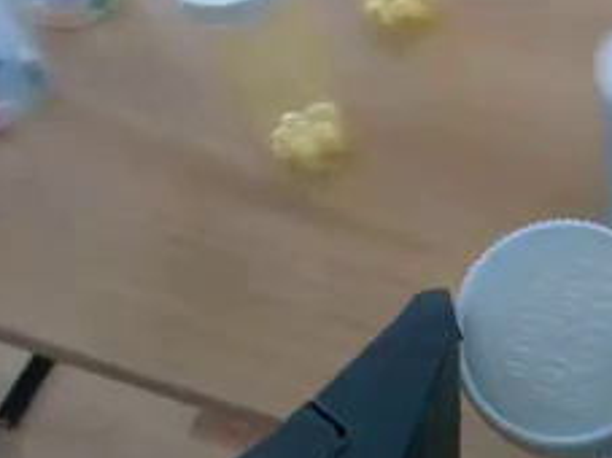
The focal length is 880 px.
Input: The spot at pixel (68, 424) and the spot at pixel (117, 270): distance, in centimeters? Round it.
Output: My estimate is 18 cm.
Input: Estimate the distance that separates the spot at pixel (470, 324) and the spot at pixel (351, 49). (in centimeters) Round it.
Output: About 17 cm.
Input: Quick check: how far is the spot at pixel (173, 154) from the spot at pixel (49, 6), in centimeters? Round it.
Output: Estimated: 7 cm.
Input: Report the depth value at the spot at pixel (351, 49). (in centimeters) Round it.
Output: Depth: 26 cm.
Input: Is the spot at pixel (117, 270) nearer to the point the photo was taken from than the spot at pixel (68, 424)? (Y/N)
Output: Y
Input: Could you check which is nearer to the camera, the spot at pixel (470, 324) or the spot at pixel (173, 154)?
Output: Looks like the spot at pixel (470, 324).
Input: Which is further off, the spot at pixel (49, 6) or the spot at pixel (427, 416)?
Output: The spot at pixel (49, 6), by depth.
